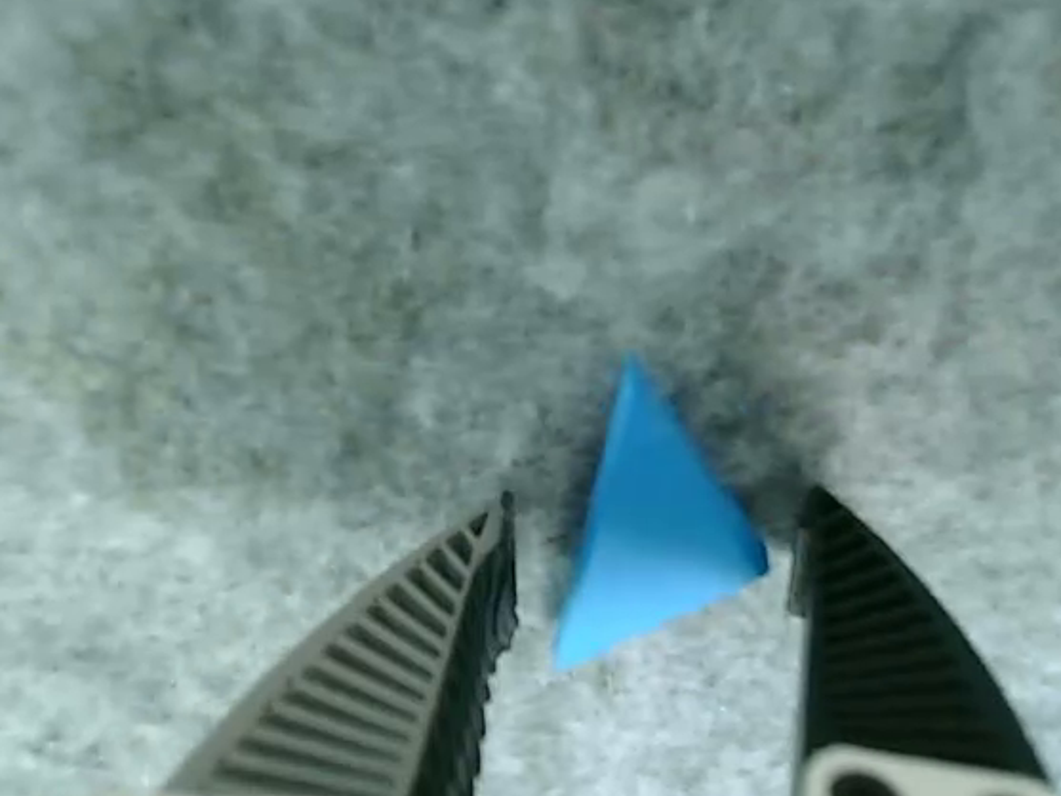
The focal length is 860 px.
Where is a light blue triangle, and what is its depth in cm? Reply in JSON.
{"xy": [644, 480], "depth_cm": 11.0}
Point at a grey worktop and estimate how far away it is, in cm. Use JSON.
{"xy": [229, 185], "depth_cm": 10.4}
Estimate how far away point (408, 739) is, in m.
0.08
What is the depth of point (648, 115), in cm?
9.9
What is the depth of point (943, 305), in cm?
10.9
